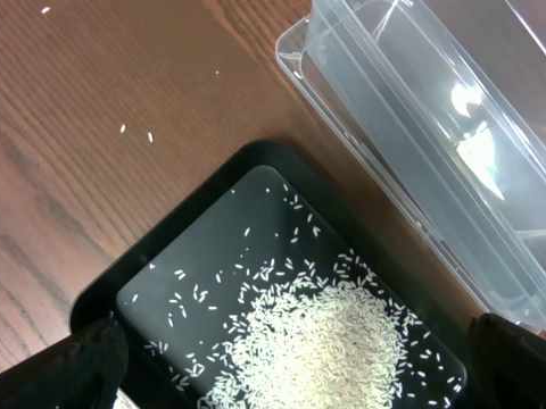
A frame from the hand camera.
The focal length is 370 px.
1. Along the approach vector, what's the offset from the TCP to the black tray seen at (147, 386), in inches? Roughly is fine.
4 inches
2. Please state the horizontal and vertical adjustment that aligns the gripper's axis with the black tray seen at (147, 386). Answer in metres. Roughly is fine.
0.11 metres to the left, then 0.16 metres down
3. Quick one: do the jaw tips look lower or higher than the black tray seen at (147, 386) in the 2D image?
higher
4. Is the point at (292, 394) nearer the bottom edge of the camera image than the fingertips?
yes
